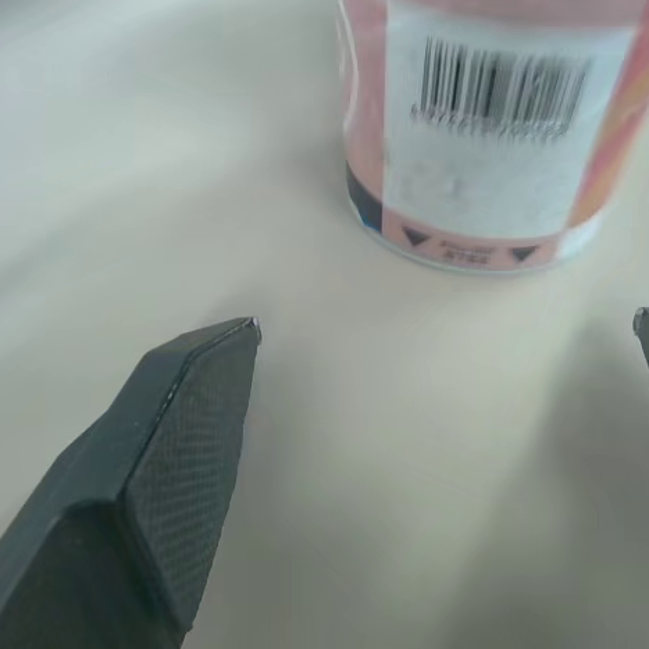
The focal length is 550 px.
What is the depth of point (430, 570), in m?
0.084
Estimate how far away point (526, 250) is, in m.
0.110
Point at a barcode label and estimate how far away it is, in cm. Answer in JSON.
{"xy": [474, 89], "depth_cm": 8.2}
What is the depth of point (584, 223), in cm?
11.0
